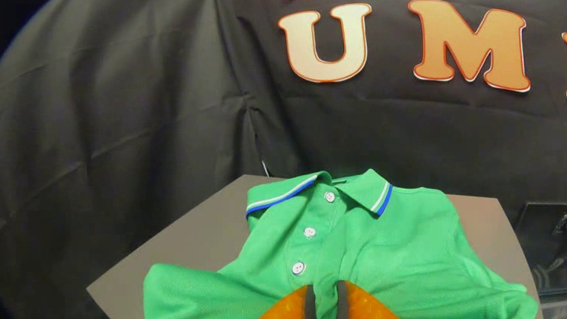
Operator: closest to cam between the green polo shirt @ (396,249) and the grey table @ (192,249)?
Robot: The green polo shirt
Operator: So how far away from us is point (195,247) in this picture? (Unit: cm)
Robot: 24.7 centimetres
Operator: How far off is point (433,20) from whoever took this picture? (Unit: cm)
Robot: 55.7 centimetres
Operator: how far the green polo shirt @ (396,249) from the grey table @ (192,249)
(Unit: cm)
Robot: 20.6 centimetres
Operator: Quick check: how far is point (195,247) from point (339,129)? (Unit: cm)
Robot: 77.3 centimetres
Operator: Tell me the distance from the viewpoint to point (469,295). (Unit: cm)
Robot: 9.3 centimetres
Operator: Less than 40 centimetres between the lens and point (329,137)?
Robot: No
